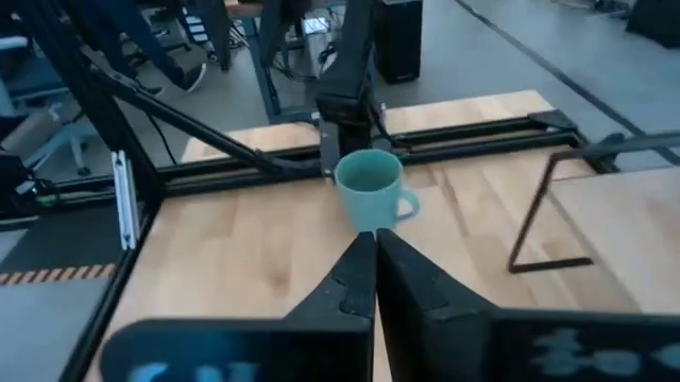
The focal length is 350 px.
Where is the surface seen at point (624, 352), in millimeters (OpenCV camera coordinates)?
(30, 17, 36)

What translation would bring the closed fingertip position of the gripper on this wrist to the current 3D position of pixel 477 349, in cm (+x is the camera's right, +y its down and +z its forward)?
(0.7, 0.2, -6.5)

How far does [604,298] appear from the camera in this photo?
0.38 m

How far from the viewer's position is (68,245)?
0.54m

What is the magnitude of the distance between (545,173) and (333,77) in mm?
313

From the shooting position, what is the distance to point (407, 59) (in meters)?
2.50

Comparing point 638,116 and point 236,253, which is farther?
point 638,116

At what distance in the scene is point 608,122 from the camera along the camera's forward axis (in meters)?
1.93

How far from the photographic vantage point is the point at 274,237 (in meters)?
0.51

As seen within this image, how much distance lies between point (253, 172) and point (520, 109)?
52.2 centimetres

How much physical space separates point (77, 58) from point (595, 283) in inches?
27.41

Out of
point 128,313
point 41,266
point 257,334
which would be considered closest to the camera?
point 257,334

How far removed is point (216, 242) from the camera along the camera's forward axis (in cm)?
51.5

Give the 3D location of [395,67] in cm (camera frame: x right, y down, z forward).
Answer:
(42.4, -90.7, 252.5)

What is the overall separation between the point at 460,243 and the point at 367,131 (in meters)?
0.23

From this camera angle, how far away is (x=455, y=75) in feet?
8.31

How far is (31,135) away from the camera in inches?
89.36

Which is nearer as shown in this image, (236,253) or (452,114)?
(236,253)

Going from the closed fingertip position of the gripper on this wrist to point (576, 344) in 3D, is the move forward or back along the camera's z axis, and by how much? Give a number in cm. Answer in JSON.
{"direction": "back", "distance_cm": 7.4}

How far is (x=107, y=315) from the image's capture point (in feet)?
1.46

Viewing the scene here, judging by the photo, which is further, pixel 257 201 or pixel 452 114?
pixel 452 114

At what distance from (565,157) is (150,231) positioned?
1.878 feet

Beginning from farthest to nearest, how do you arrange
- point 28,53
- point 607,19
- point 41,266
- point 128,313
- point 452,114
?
1. point 607,19
2. point 28,53
3. point 452,114
4. point 41,266
5. point 128,313

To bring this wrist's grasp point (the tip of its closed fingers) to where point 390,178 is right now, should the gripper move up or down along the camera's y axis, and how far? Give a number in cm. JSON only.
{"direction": "up", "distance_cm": 3.5}

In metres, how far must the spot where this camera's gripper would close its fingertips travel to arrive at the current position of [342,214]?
0.42

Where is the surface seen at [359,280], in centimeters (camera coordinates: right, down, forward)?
(0.4, 1.9, 7.2)

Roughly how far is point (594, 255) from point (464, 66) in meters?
2.68
